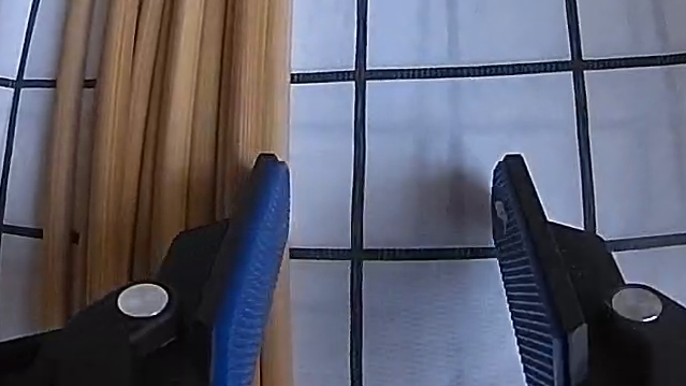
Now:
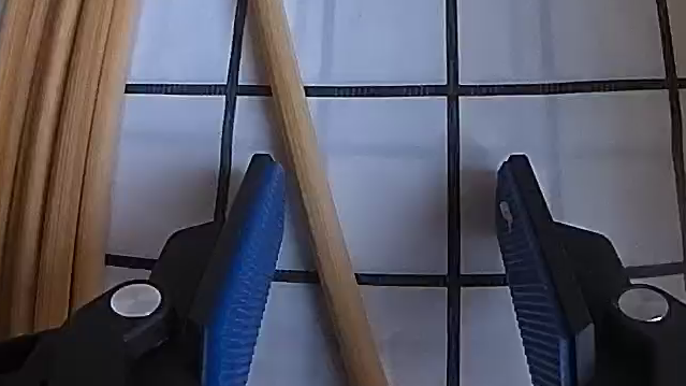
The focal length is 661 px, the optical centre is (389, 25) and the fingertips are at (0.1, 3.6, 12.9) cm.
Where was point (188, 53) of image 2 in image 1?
[313, 41]
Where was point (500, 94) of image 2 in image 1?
[621, 66]
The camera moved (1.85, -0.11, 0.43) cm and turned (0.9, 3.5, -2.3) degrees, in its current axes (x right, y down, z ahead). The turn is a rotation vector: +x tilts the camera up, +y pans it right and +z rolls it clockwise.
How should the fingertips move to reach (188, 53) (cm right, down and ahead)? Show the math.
Same point in image 1: (313, 41)
Lens distortion: small
Corrected for the turn = (313, 41) rotated by (-0.9, -3.5, 2.3) degrees = (271, 48)
Parallax in x = 271 - 188 = 83 px
Pixels from centre = 271 - 389 = -118 px
Depth = (focal length × move right - pixels from centre × move ahead) / parallax = (661 × 1.85 - (-118) × 0.43) / 83 = (1222.85 - (-50.74)) / 83 = 1273.59 / 83 = 15.3 cm
Right of the camera ≈ -4.8 cm
Down from the camera ≈ 0.7 cm
From the fingertips = (right, down, depth) - fingertips = (-4.8, 0.7, 15.3) - (0.1, 3.6, 12.9) = (-4.9, -2.9, 2.4) cm
Would closing now pinch that exact spot? no
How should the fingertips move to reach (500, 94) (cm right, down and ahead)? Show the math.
Same point in image 1: (621, 66)
Lens distortion: too large to triangulate
Depth by eye ≈ 13.5 cm
Right of the camera = (x - centre x) × depth / focal length = (500 - 389) × 13.5 / 661 = 2.3 cm
Down from the camera = (y - centre y) × depth / focal length = (94 - 25) × 13.5 / 661 = 1.4 cm
From the fingertips = (right, down, depth) - fingertips = (2.3, 1.4, 13.5) - (0.1, 3.6, 12.9) = (2.2, -2.2, 0.6) cm
Would closing now pinch that exact spot? no
